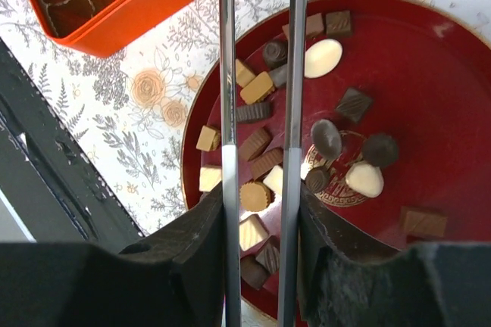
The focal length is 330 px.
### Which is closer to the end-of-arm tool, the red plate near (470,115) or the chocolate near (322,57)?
The chocolate is the closer one.

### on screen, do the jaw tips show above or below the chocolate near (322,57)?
The jaw tips appear below the chocolate near (322,57) in the frame.

